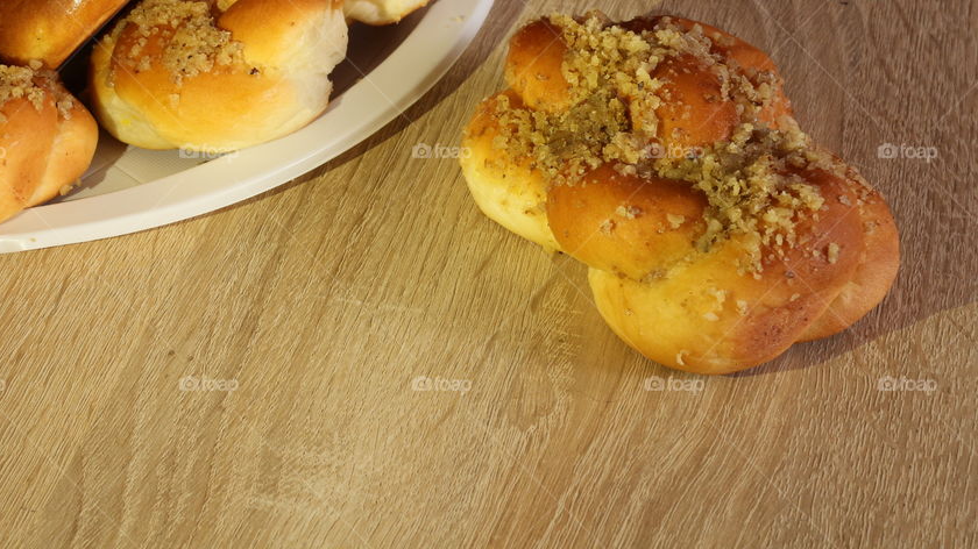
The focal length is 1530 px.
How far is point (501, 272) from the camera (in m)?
0.385
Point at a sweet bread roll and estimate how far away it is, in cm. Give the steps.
Pixel: (678, 190)
Edges: (507, 71), (866, 312)
Size in the image = √((866 − 507)² + (312 − 71)²) = 432 px
True size ≈ 10.0 cm
Depth = focal length × true size / size in the image = 1530 × 10.0 / 432 = 35.4 cm
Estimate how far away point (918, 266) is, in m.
0.385
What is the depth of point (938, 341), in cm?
37.2
